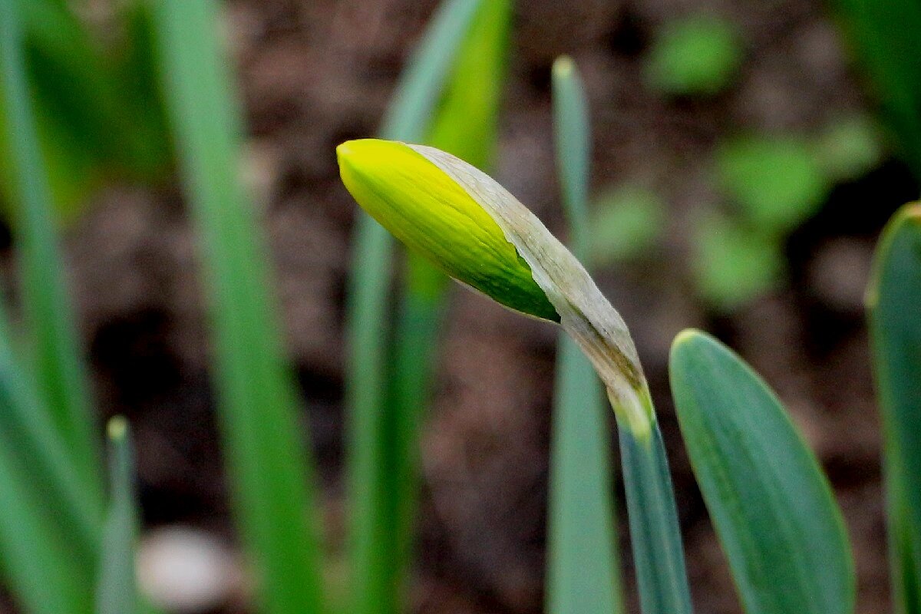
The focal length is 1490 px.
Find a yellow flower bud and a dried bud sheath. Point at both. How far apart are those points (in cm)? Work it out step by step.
Yellow flower bud: at (439, 222), depth ≈ 17.5 cm
Dried bud sheath: at (494, 252), depth ≈ 17.7 cm
Difference in the image plane ≈ 0.7 cm
Depth difference = 17.7 − 17.5 = 0.2 cm
Distance = √(difference in the image plane² + depth difference²) = √(0.7² + 0.2²) = 0.7 cm
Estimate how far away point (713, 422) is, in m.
0.21
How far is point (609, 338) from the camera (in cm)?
18.6
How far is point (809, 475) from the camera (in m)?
0.21
